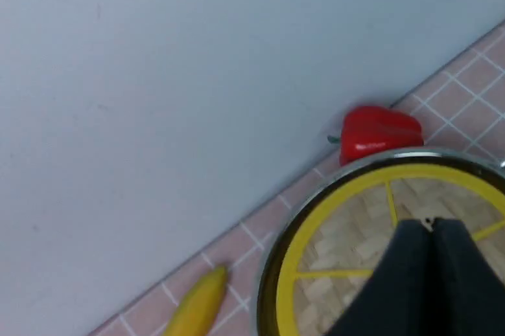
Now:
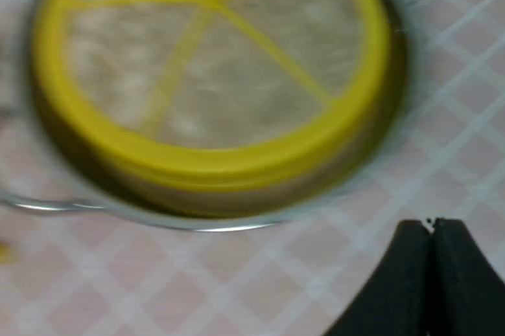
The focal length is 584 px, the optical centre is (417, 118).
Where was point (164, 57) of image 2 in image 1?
hidden
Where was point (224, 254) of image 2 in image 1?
out of view
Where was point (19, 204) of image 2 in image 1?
out of view
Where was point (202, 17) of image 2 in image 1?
hidden
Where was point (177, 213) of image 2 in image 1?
out of view
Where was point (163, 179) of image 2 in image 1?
out of view
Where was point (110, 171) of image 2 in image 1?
out of view
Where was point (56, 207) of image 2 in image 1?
out of view
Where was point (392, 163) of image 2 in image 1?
out of view
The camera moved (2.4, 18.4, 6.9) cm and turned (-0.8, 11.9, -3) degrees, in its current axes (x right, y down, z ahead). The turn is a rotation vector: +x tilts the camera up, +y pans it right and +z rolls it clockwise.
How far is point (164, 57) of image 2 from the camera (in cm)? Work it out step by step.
In image 1: hidden, so can't triangulate
Estimated depth ≈ 36.1 cm
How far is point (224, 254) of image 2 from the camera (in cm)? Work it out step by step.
In image 1: out of view, so can't triangulate
Estimated depth ≈ 40.2 cm
